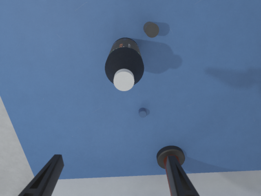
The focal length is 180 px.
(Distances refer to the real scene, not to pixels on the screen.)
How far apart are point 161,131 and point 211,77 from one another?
211 mm

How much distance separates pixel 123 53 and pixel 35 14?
250 mm

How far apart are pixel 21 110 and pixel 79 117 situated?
0.538ft

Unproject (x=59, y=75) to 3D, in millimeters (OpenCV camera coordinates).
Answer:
(-183, -57, 451)

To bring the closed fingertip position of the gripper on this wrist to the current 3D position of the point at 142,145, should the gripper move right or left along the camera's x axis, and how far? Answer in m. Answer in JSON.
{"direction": "right", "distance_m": 0.047}

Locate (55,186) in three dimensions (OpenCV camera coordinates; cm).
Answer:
(-29.1, 34.5, 68.5)

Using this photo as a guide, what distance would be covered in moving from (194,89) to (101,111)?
26.5 centimetres

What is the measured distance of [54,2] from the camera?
0.378m

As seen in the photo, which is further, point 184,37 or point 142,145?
point 142,145

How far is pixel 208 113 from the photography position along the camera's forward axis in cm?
51.0

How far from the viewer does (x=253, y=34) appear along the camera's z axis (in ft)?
1.355

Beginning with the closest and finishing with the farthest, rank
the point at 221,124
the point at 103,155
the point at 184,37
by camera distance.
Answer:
1. the point at 184,37
2. the point at 221,124
3. the point at 103,155

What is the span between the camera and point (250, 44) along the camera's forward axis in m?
0.424

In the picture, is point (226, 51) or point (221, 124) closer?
point (226, 51)

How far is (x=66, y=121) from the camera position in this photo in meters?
0.515

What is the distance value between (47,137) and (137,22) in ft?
1.385

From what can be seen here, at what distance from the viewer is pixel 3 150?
1449 millimetres

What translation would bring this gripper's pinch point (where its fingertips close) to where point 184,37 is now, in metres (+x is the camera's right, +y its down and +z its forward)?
(0.139, -0.183, 0.300)

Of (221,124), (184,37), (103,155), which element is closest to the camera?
(184,37)

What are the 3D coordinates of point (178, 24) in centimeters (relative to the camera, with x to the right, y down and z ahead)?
(11.0, -16.7, 40.1)

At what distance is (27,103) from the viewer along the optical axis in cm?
48.5

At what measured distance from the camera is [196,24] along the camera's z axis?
0.402 metres

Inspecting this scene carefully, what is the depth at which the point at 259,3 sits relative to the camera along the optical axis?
38.4 centimetres

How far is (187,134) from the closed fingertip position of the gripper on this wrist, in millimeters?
474

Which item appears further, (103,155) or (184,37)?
(103,155)

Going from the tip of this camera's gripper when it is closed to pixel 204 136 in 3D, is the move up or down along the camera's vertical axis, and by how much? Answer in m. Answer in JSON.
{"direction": "down", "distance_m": 0.081}

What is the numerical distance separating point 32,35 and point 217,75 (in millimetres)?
465
